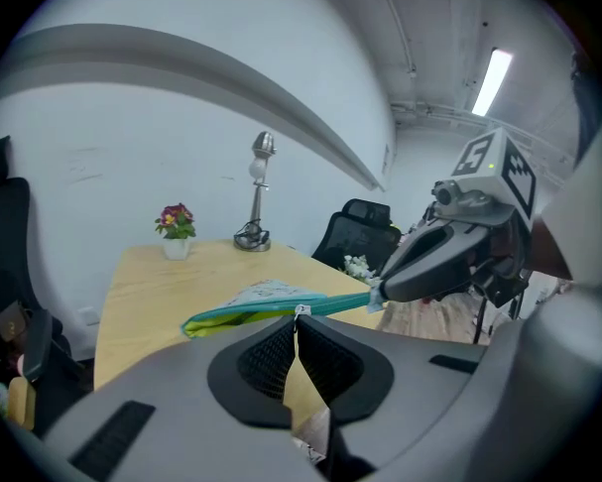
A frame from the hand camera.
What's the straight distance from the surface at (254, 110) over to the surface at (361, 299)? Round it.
97 cm
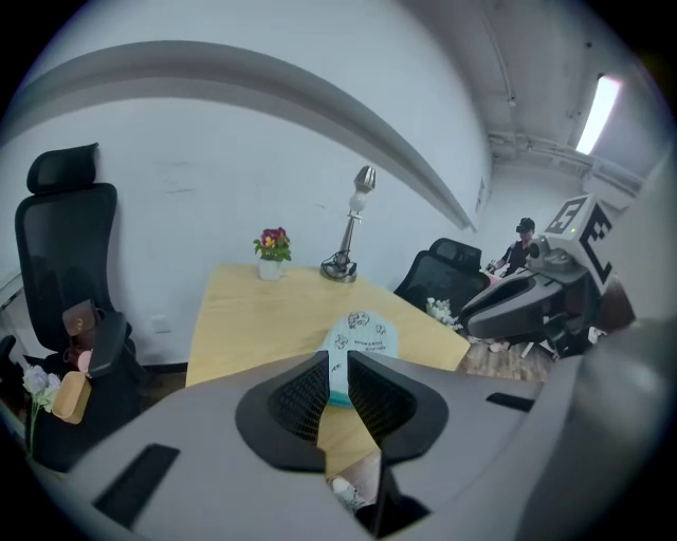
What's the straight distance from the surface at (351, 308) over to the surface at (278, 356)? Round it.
25 cm
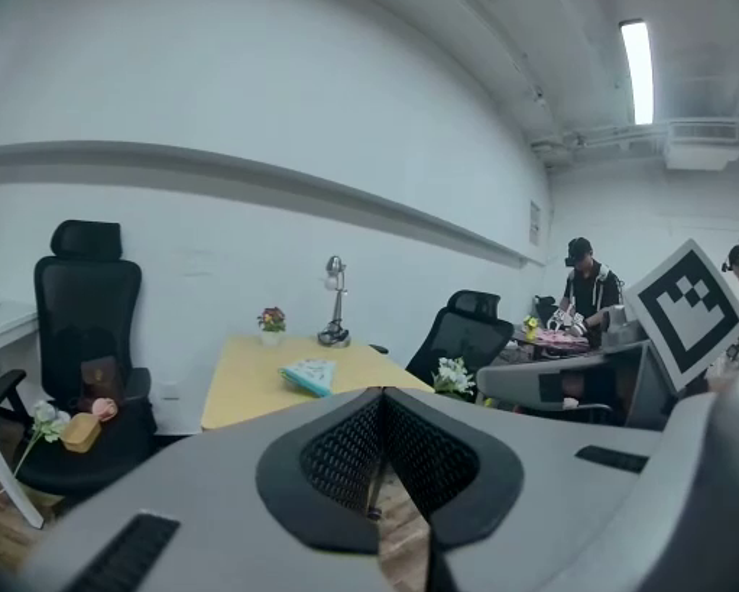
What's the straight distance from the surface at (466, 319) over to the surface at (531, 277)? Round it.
241 cm
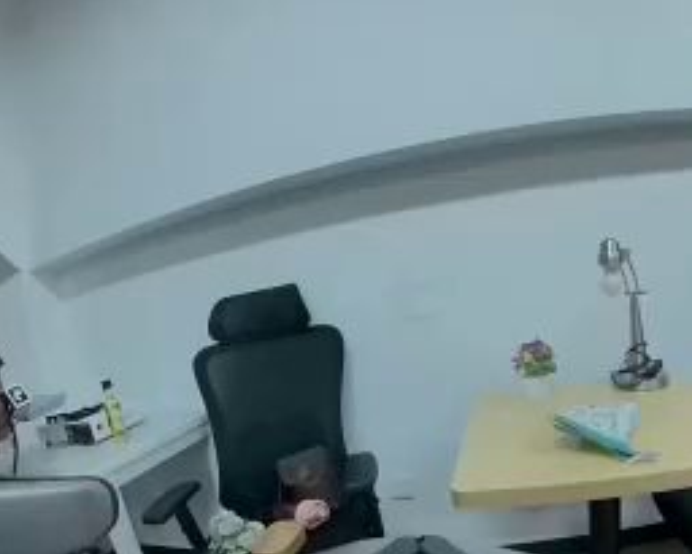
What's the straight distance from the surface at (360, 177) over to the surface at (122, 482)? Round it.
119 cm
